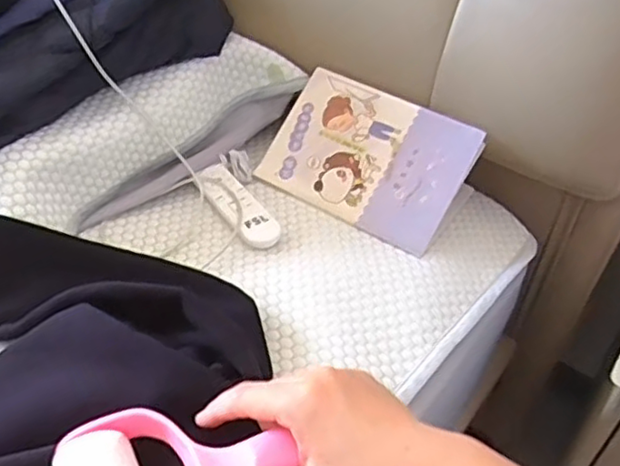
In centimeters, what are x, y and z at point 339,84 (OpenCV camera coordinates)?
(3.2, -16.1, 69.8)

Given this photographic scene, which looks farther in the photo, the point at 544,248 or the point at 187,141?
the point at 544,248

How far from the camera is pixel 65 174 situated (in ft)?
1.902

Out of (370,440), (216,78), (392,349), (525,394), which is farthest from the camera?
(525,394)

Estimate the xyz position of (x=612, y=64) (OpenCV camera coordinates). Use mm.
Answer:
(256, -143, 547)

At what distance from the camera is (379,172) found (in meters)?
0.654

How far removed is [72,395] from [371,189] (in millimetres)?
353

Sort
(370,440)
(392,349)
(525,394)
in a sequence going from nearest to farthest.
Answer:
(370,440) < (392,349) < (525,394)

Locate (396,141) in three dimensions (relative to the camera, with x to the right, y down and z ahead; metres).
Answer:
(0.088, -0.093, 0.657)

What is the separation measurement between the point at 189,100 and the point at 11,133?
0.576 feet

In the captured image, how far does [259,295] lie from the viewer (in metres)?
0.555

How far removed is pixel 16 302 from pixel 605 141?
528 millimetres

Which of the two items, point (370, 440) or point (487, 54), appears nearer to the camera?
point (370, 440)

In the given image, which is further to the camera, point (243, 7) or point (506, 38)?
point (243, 7)

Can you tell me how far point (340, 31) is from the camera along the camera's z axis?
0.689 metres

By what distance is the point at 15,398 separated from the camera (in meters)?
0.418

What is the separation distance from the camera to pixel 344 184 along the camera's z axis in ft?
2.166

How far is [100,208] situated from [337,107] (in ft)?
0.869

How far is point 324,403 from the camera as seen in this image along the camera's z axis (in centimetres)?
35.3

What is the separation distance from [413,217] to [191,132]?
243 millimetres

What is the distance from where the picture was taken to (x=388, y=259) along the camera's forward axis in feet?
2.000

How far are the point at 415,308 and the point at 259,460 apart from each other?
10.08 inches

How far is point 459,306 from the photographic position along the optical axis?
0.588m
